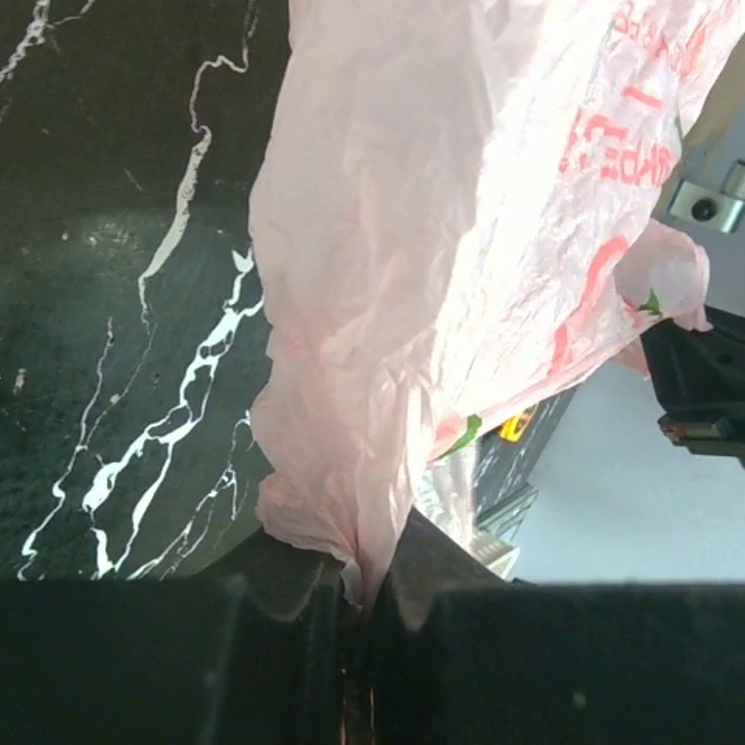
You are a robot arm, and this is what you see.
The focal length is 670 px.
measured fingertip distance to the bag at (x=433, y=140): 2.7 in.
